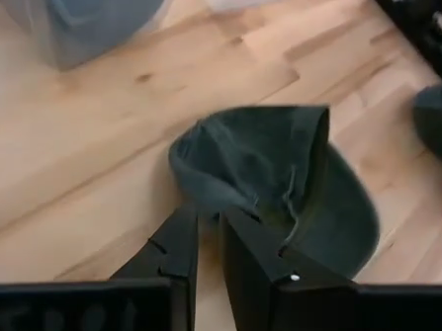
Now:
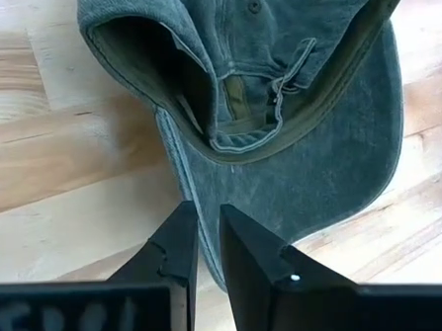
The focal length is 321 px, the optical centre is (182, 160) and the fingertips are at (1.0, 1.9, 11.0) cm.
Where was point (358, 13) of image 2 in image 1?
[311, 146]
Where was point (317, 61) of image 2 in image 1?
[302, 177]
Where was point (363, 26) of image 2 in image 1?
[316, 148]
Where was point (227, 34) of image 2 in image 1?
[246, 179]
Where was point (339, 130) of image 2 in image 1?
[332, 208]
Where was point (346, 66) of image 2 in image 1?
[318, 171]
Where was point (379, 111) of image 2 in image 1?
[349, 188]
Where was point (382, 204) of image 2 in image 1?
[387, 243]
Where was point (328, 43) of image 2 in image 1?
[302, 166]
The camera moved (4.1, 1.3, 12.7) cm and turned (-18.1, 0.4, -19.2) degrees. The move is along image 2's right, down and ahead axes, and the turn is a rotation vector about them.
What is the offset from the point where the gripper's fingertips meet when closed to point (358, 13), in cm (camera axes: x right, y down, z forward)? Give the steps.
Match in image 1: (311, 146)
Lens distortion: small
With the camera's turn undone = (311, 146) rotated by (18.1, -0.4, 19.2) degrees = (329, 88)
Parallax in y = 88 - 13 = 75 px
Pixels from centre = 88 - 160 = -72 px
Depth = (focal length * move down - pixels from centre * move ahead) / parallax = (321 * 1.3 - (-72) * 12.7) / 75 = (417.3 - (-914.4)) / 75 = 1331.7 / 75 = 17.8 cm
Right of the camera = (x - centre x) * depth / focal length = (358 - 182) * 17.8 / 321 = 9.8 cm
Down from the camera = (y - centre y) * depth / focal length = (13 - 160) * 17.8 / 321 = -8.2 cm
From the fingertips = (right, down, depth) - fingertips = (9.8, -8.2, 17.8) - (1.0, 1.9, 11.0) = (8.8, -10.1, 6.8) cm
Is that point where the fingertips would close? no
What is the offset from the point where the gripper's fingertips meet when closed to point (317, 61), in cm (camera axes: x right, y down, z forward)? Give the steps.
Match in image 1: (302, 177)
Lens distortion: small
With the camera's turn undone = (302, 177) rotated by (18.1, -0.4, 19.2) degrees = (306, 115)
Parallax in y = 115 - 61 = 54 px
Pixels from centre = 115 - 160 = -45 px
Depth = (focal length * move down - pixels from centre * move ahead) / parallax = (321 * 1.3 - (-45) * 12.7) / 54 = (417.3 - (-571.5)) / 54 = 988.8 / 54 = 18.3 cm
Right of the camera = (x - centre x) * depth / focal length = (317 - 182) * 18.3 / 321 = 7.7 cm
Down from the camera = (y - centre y) * depth / focal length = (61 - 160) * 18.3 / 321 = -5.6 cm
From the fingertips = (right, down, depth) - fingertips = (7.7, -5.6, 18.3) - (1.0, 1.9, 11.0) = (6.7, -7.5, 7.3) cm
Is that point where the fingertips would close? no
